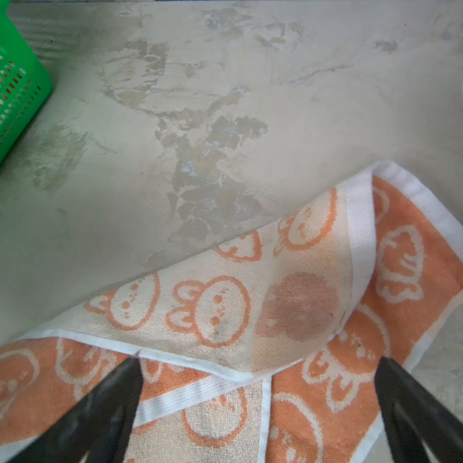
- Should the robot move its gripper left or right to get away from the lettered towel at 351,266?
= left
- Is a 40 mm forward movement of the gripper going to overshoot the lettered towel at 351,266 with the fingertips? Answer yes or no.
= No.
